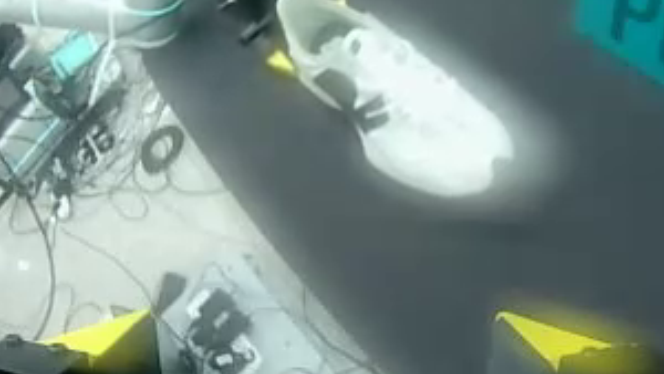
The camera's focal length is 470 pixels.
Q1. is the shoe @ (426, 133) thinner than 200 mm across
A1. yes

